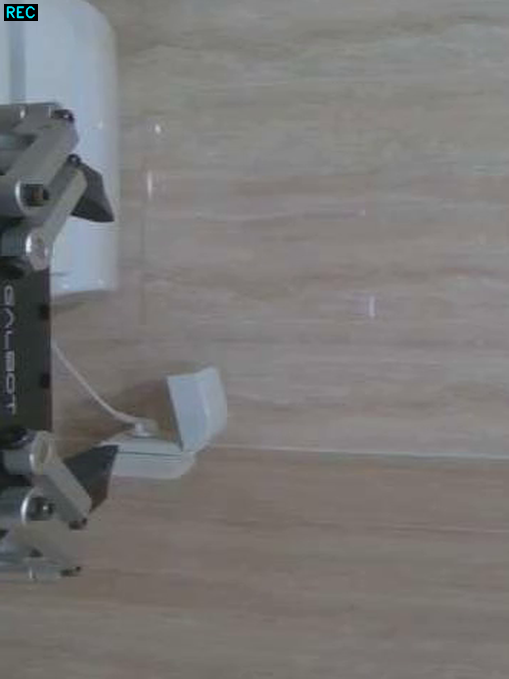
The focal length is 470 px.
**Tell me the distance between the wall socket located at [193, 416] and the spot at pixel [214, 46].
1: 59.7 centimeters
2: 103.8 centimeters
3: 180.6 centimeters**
1

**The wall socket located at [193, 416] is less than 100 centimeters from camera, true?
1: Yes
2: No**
1

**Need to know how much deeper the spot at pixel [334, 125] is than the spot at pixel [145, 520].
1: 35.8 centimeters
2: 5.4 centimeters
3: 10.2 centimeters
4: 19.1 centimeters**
4

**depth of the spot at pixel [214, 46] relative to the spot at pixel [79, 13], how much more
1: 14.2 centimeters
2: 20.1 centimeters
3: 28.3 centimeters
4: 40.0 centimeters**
1

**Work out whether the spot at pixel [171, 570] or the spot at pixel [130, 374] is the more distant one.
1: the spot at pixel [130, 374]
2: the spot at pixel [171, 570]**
1

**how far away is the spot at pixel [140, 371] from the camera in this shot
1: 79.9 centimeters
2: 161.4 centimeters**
1

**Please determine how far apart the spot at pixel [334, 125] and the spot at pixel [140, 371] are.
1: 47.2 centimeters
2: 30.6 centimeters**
1

